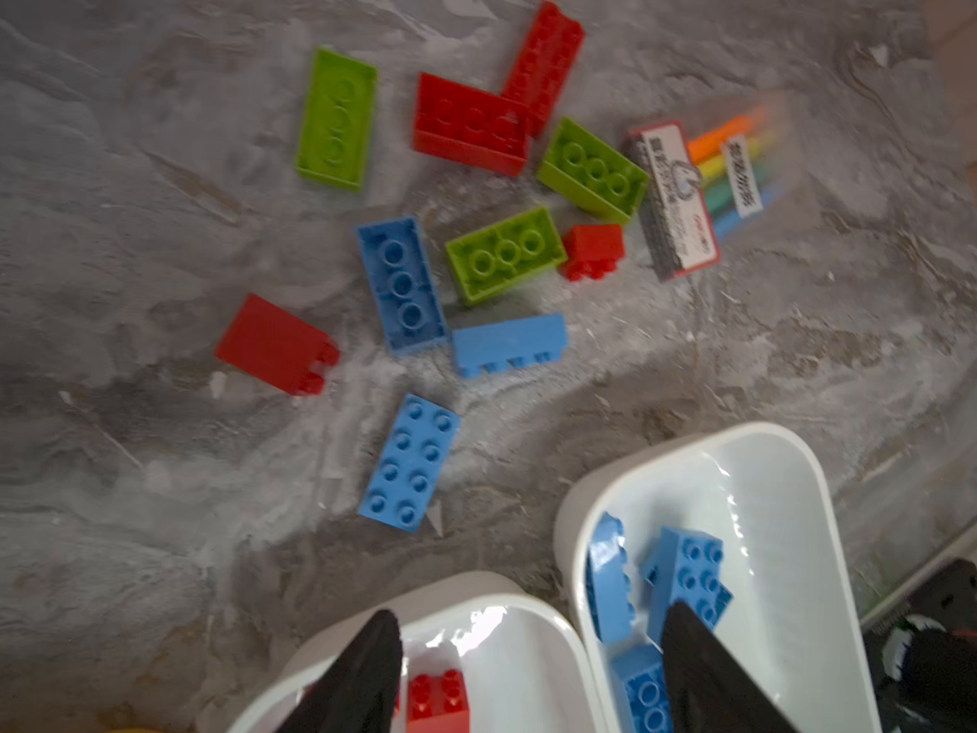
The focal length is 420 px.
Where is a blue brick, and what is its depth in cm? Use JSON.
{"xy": [415, 448], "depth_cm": 22.7}
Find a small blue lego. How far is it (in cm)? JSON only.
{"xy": [515, 343], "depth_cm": 23.2}
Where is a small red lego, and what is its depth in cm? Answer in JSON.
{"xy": [273, 346], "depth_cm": 19.9}
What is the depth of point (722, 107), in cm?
31.3
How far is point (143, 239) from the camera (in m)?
0.210
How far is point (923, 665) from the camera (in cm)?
31.3
